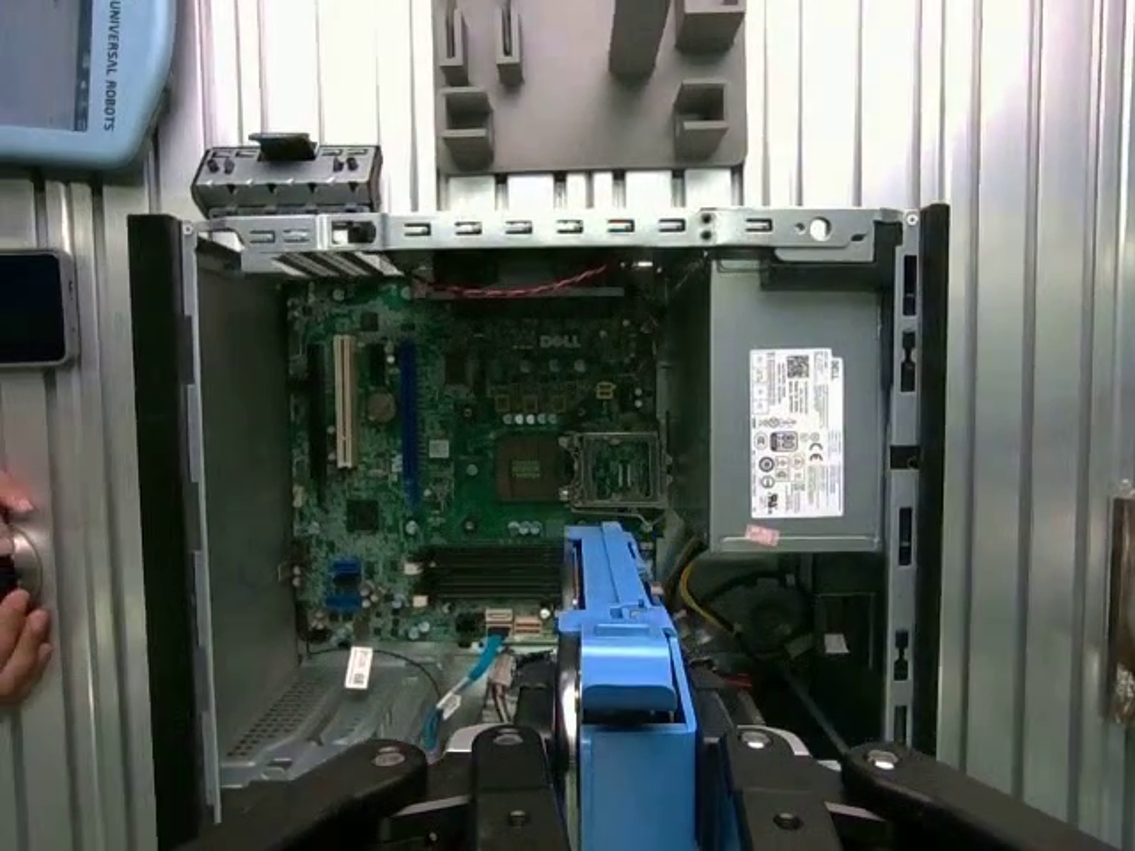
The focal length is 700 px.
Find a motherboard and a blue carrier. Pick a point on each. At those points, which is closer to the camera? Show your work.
Motherboard: at (463, 460), depth: about 46.5 cm
Blue carrier: at (621, 692), depth: about 12.3 cm
Comparison: 12.3 < 46.5
Closer: blue carrier
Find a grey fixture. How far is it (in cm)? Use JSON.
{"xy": [587, 89], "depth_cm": 46.1}
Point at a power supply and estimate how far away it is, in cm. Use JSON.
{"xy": [800, 428], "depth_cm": 32.0}
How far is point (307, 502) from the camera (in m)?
0.468
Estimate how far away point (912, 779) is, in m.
0.099
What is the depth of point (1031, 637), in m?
0.485
